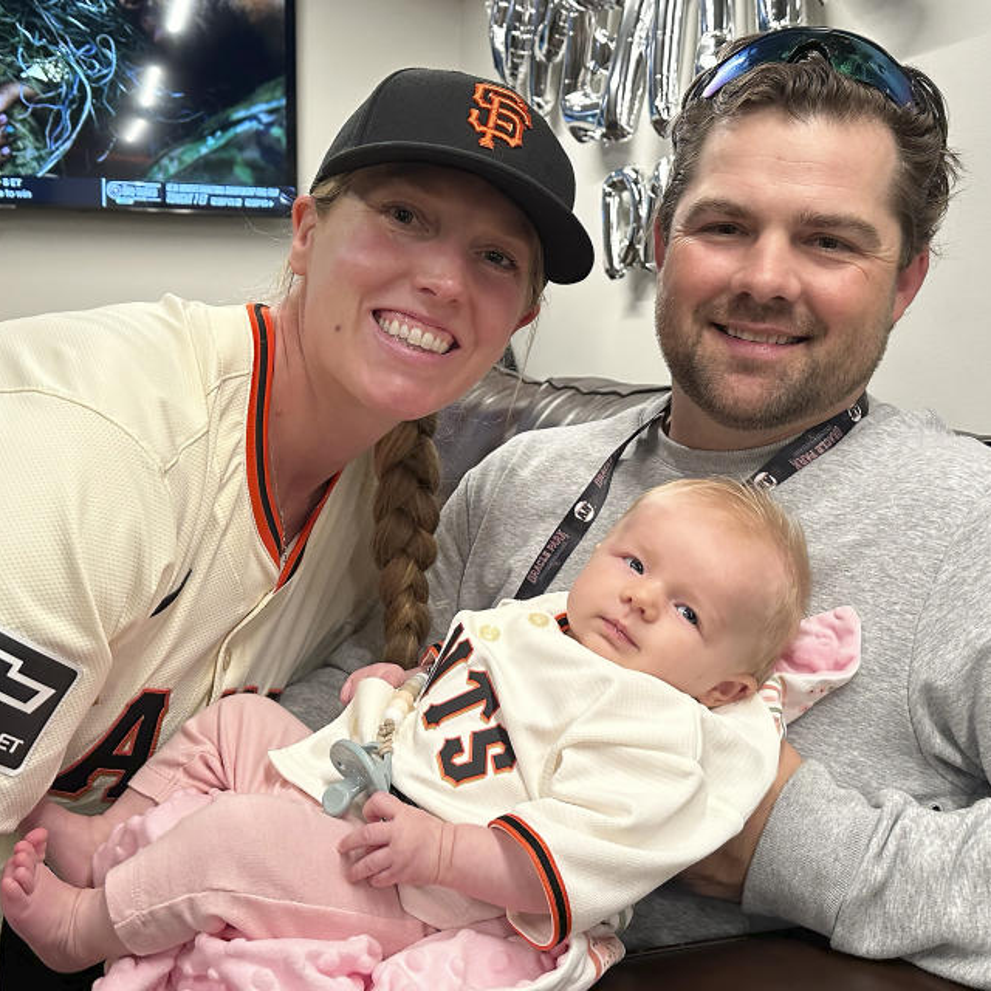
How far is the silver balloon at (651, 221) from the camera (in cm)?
283.8
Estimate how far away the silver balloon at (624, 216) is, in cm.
295.3
